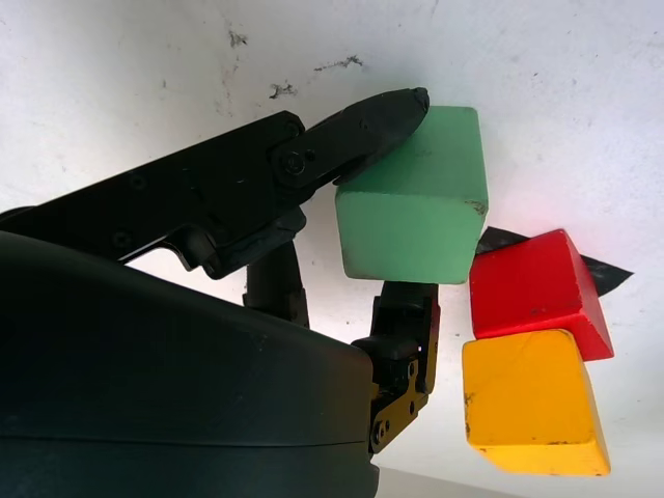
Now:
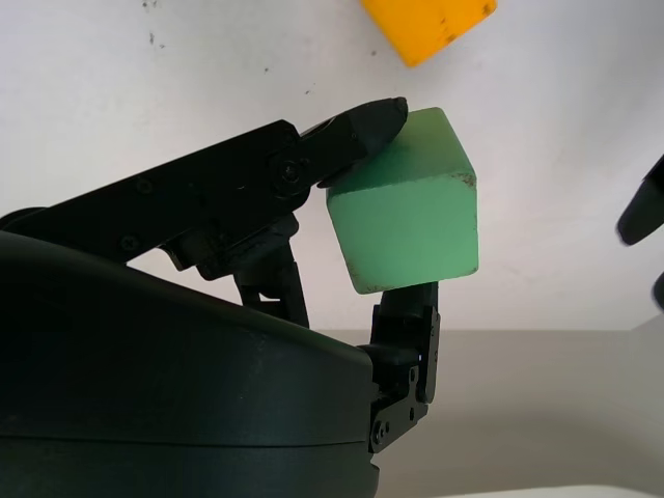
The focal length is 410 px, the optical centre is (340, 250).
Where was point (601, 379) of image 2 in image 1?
out of view
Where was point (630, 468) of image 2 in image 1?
out of view
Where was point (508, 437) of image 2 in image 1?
out of view
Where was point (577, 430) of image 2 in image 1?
out of view
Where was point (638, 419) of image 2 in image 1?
out of view
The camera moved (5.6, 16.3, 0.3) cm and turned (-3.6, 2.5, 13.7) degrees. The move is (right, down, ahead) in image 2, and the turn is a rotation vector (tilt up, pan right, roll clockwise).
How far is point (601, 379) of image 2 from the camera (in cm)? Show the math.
Same point in image 1: out of view, so can't triangulate
Depth ≈ 85.2 cm
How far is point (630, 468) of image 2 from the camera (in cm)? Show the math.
Same point in image 1: out of view, so can't triangulate
Depth ≈ 79.5 cm
